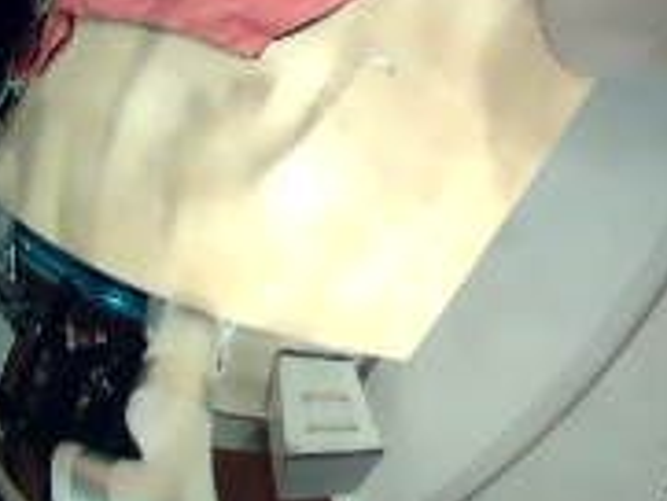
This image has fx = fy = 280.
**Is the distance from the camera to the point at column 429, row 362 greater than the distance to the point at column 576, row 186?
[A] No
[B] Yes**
B

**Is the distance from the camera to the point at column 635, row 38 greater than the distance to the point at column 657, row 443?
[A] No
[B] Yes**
A

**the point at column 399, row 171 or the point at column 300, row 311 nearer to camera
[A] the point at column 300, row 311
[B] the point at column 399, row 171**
B

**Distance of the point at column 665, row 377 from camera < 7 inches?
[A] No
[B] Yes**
A

